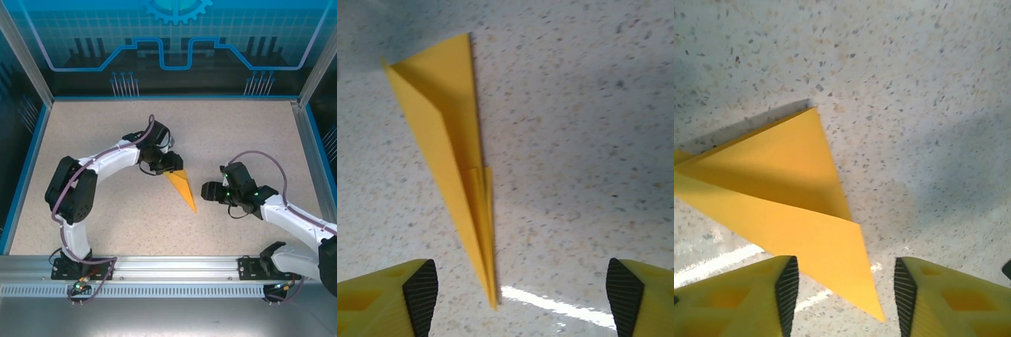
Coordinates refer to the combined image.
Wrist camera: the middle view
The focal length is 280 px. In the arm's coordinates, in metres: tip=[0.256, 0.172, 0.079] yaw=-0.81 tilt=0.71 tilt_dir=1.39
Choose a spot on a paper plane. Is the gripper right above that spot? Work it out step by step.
Paper plane: pixel (449, 158)
Spot straight below the gripper: (578, 241)
Error right in the picture ≈ -0.088 m
Error up in the picture ≈ 0.053 m
Picture right, in the arm's axes = (cos(yaw), sin(yaw)) = (cos(-0.81), sin(-0.81)) = (0.689, -0.724)
Picture up, in the arm's axes = (-sin(yaw), cos(yaw)) = (0.724, 0.689)
Move = error right · picture right + error up · picture up = -0.088 · (0.689, -0.724) + 0.053 · (0.724, 0.689) = (-0.022, 0.100) m
New position = tip + move = (0.256, 0.172) + (-0.022, 0.100) = (0.234, 0.272) m
Distance to move = √((-0.022)² + 0.100²) = 0.102 m
Lined up (within 0.02 m)? 0.102 ≥ 0.02, so no
